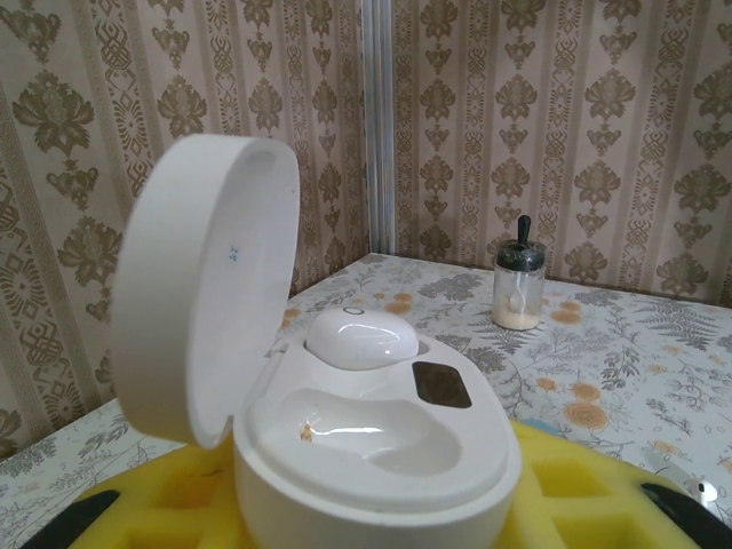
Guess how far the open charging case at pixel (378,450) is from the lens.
6 centimeters

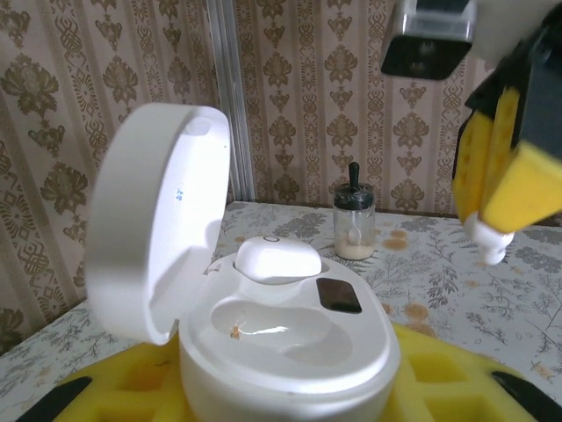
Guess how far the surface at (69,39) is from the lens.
46 centimeters

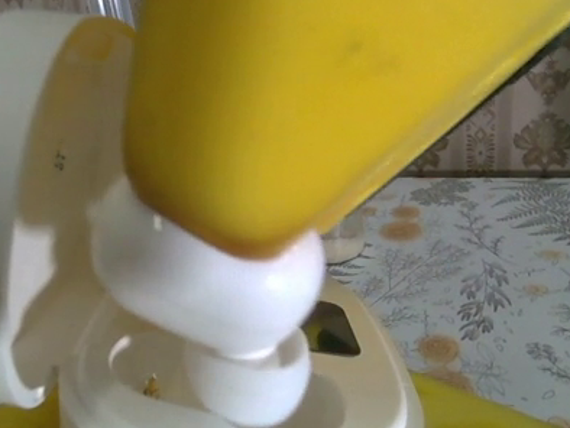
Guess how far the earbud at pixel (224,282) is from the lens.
5 centimeters

